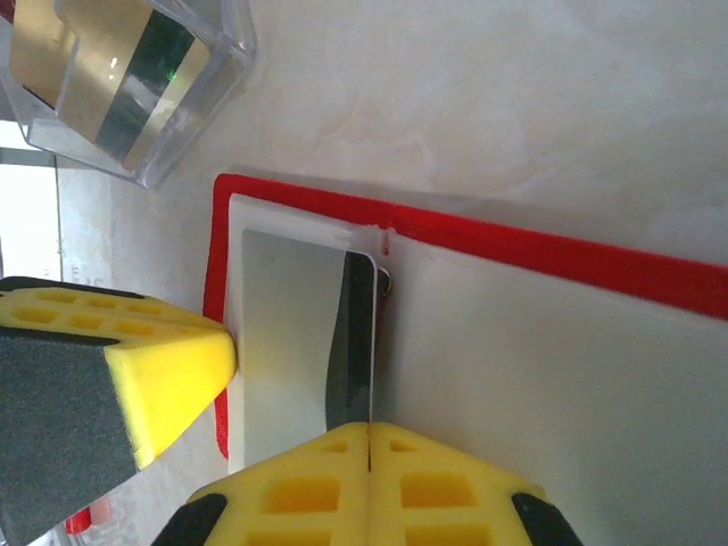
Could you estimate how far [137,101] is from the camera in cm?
16.0

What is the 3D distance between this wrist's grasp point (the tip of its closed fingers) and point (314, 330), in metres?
0.032

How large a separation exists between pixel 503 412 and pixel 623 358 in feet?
0.073

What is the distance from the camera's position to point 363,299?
0.313 ft

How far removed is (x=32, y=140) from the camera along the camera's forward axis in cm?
17.4

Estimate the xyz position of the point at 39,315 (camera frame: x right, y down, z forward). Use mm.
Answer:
(-86, 10, 117)

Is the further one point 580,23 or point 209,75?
point 209,75

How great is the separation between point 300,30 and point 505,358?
9.8 centimetres

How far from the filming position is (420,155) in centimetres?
9.2

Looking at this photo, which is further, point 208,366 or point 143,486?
point 143,486

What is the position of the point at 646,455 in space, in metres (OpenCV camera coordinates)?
(0.039, 0.025, 0.061)

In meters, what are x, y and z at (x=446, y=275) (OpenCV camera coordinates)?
(0.015, 0.000, 0.083)

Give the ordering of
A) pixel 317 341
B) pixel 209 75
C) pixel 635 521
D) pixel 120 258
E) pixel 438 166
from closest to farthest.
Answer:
pixel 635 521
pixel 438 166
pixel 317 341
pixel 209 75
pixel 120 258

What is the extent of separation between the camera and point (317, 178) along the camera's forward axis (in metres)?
0.117

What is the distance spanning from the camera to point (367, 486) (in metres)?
0.065

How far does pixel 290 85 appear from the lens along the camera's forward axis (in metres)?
0.122

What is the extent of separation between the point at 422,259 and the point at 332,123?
0.153ft

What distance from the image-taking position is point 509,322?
7.4cm

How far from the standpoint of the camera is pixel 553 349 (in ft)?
0.230

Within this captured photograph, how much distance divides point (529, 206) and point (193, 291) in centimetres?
14.5

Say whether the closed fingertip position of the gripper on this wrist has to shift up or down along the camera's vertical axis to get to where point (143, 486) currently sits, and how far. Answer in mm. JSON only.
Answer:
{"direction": "down", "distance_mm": 88}

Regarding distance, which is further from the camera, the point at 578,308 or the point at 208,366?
the point at 208,366

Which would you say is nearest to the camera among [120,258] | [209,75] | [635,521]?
[635,521]

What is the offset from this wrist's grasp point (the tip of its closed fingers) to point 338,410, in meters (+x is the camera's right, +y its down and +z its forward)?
(-0.007, -0.004, 0.011)

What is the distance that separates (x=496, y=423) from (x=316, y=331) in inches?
2.00

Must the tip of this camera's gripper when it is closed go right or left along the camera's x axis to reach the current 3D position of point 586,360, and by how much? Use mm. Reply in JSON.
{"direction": "right", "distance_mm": 32}

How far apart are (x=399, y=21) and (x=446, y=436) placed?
0.278 ft
